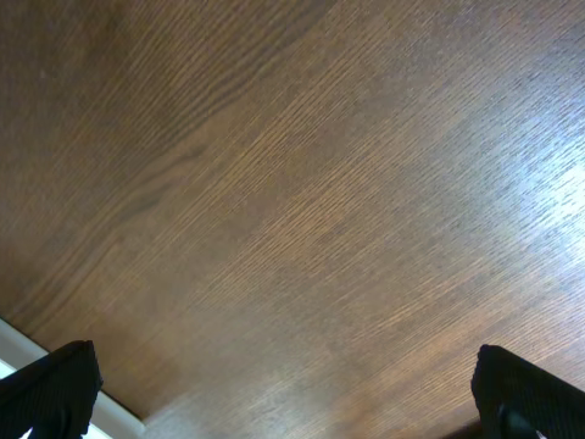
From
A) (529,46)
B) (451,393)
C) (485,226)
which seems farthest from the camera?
(451,393)

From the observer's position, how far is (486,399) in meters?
0.090

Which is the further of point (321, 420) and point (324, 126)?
point (321, 420)

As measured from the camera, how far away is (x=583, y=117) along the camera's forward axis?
231 millimetres

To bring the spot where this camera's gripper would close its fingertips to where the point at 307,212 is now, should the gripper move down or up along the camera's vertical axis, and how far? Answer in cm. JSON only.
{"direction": "up", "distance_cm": 3.9}

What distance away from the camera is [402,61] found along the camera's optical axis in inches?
8.95

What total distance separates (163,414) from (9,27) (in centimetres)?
32.8

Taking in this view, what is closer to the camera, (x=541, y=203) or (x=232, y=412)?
(x=541, y=203)

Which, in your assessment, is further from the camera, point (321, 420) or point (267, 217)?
point (321, 420)

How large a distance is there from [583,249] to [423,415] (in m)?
0.179

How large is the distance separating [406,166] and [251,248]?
0.392 ft

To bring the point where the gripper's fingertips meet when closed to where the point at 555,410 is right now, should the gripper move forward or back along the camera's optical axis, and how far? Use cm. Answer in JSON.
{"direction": "back", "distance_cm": 2.7}

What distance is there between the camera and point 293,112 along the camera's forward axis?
0.244m

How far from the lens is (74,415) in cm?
8.4

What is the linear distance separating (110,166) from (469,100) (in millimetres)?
235

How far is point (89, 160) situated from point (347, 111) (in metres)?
0.178

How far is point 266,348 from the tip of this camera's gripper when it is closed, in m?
0.235

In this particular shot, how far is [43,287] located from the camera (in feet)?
1.039

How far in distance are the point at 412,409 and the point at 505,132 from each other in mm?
231

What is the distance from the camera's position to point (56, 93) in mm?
253

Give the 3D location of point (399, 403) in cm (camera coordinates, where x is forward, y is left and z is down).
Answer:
(32.9, -8.8, 15.2)

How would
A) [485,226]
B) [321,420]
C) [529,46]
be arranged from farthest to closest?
[321,420]
[485,226]
[529,46]

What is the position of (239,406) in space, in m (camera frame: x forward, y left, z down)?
(0.348, 0.047, 0.165)

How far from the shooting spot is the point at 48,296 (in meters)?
0.320

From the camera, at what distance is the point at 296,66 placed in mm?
234

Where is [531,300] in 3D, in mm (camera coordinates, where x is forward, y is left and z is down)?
(280, -168, 57)

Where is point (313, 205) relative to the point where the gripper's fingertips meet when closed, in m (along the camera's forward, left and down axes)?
(0.172, -0.017, -0.044)
